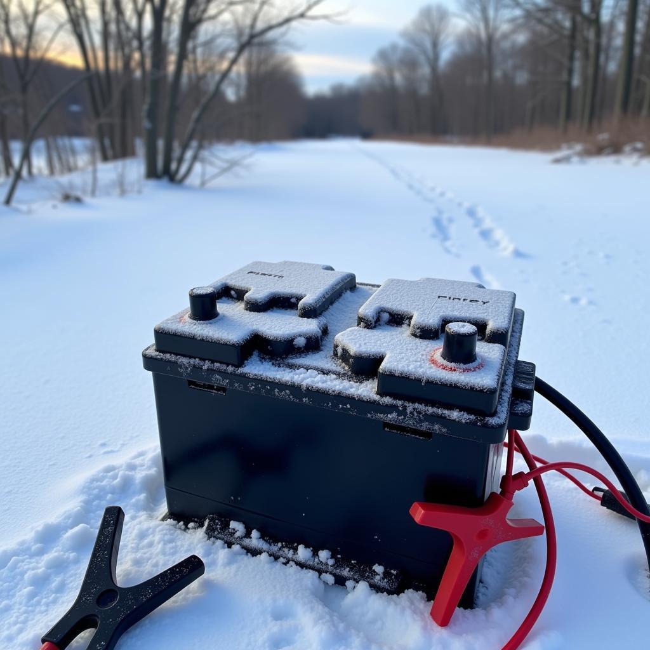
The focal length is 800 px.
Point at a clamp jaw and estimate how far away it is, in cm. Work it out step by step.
Pixel: (468, 543)
Opposite edges: (431, 617), (503, 496)
Span in the image = sqrt((503 - 431)^2 + (617 - 496)^2) = 141 px
Actual span: about 9.5 cm
Distance from the camera = focal length * actual span / span in the image = 800 * 9.5 / 141 = 53.9 cm
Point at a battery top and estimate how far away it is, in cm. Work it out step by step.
Pixel: (354, 334)
Opposite edges: (159, 324), (515, 350)
Span in the image = sqrt((515 - 159)^2 + (350 - 324)^2) = 357 px
Actual span: about 26.0 cm
Distance from the camera = focal length * actual span / span in the image = 800 * 26.0 / 357 = 58.3 cm
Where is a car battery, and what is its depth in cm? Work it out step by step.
Pixel: (338, 414)
Opposite edges: (159, 414), (530, 414)
Span in the image = 530 - 159 = 371 px
Actual span: about 27.0 cm
Distance from the camera = focal length * actual span / span in the image = 800 * 27.0 / 371 = 58.2 cm
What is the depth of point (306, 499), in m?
0.60
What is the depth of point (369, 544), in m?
0.59
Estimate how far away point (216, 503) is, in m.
0.64
